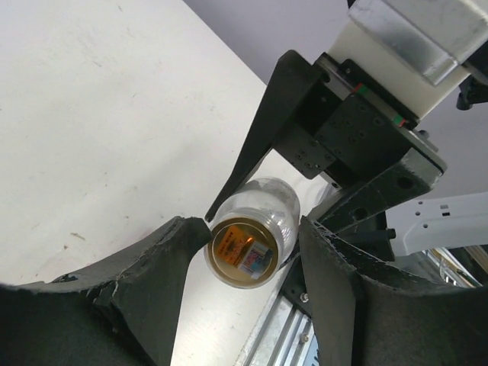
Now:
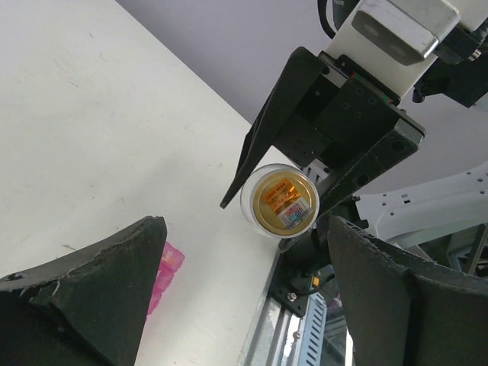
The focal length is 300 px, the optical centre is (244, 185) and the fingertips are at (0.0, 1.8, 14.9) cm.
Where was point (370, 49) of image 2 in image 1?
[382, 55]
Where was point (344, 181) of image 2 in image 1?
[338, 212]
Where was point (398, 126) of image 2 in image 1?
[407, 158]
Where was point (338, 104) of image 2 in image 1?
[340, 120]
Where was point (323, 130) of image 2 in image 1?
[326, 145]
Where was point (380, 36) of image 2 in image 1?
[386, 45]
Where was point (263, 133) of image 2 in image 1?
[250, 147]
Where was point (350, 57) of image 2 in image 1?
[357, 63]
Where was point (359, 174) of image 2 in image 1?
[357, 206]
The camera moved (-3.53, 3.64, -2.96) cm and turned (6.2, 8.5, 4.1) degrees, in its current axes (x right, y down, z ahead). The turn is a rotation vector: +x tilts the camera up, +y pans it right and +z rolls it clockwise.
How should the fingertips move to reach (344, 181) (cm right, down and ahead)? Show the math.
In image 1: (338, 212)
Lens distortion: small
Corrected for the turn = (338, 212) rotated by (-6.2, -8.5, -4.1) degrees = (295, 239)
Shift in y = 239 - 181 = 58 px
Pixels from centre = 239 - 185 = 54 px
Depth = (focal length * move down - pixels from centre * move ahead) / shift = (300 * 3.64 - 54 * (-2.96)) / 58 = (1092 - (-159.84)) / 58 = 1251.84 / 58 = 21.6 cm
Right of the camera = (x - centre x) * depth / focal length = (344 - 244) * 21.6 / 300 = 7.2 cm
Down from the camera = (y - centre y) * depth / focal length = (181 - 185) * 21.6 / 300 = -0.3 cm
From the fingertips = (right, down, depth) - fingertips = (7.2, -0.3, 21.6) - (0.0, 1.8, 14.9) = (7.2, -2.1, 6.7) cm
Between the fingers? no
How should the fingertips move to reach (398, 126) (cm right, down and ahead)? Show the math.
In image 1: (407, 158)
Lens distortion: small
Corrected for the turn = (407, 158) rotated by (-6.2, -8.5, -4.1) degrees = (352, 182)
Shift in y = 182 - 126 = 56 px
Pixels from centre = 182 - 185 = -3 px
Depth = (focal length * move down - pixels from centre * move ahead) / shift = (300 * 3.64 - (-3) * (-2.96)) / 56 = (1092 - 8.88) / 56 = 1083.12 / 56 = 19.3 cm
Right of the camera = (x - centre x) * depth / focal length = (398 - 244) * 19.3 / 300 = 9.9 cm
Down from the camera = (y - centre y) * depth / focal length = (126 - 185) * 19.3 / 300 = -3.8 cm
From the fingertips = (right, down, depth) - fingertips = (9.9, -3.8, 19.3) - (0.0, 1.8, 14.9) = (9.9, -5.6, 4.4) cm
Between the fingers? no
